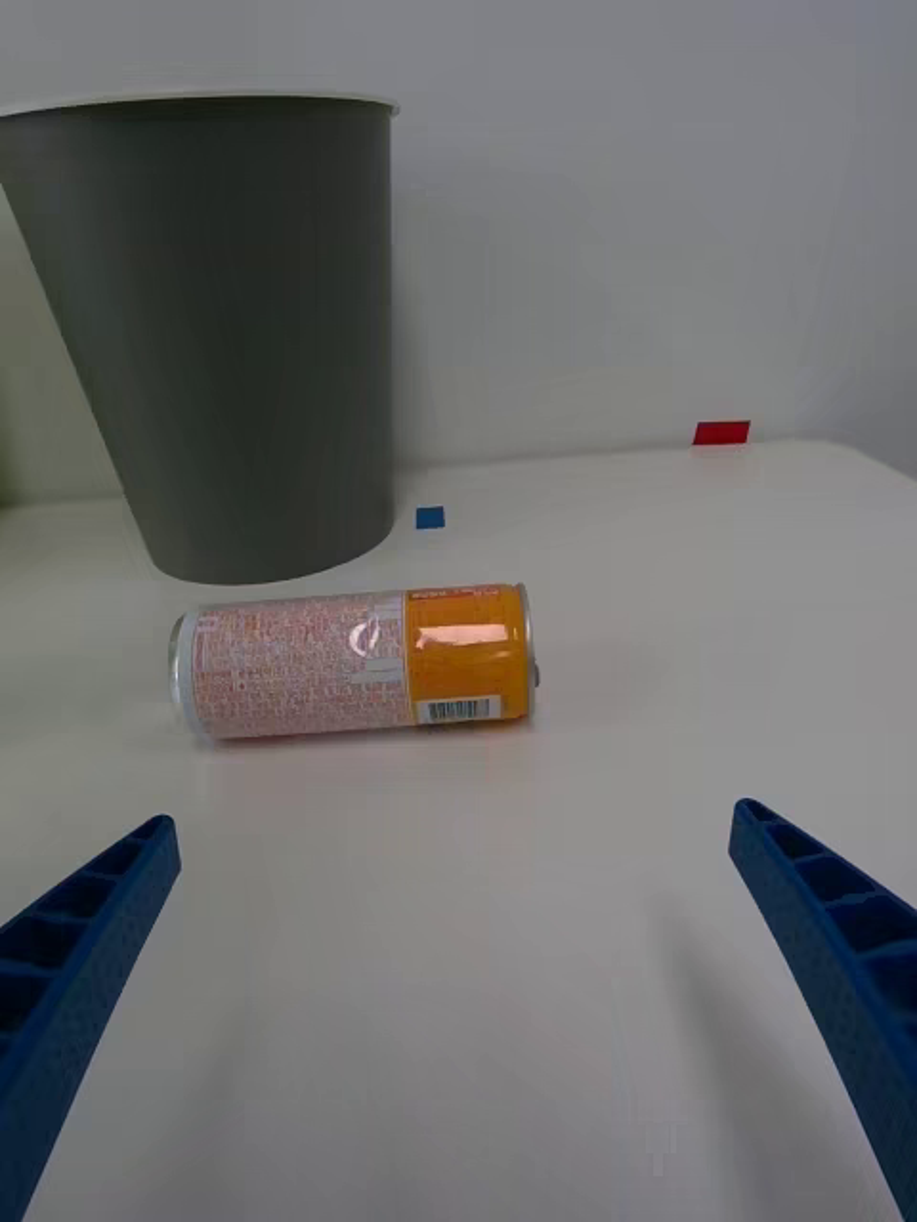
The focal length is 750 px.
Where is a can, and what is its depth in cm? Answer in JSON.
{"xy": [325, 663], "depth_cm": 27.0}
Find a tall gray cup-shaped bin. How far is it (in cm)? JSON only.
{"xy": [228, 312], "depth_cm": 34.4}
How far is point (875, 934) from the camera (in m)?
0.11
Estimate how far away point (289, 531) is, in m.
0.41
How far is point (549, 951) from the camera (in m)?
0.21
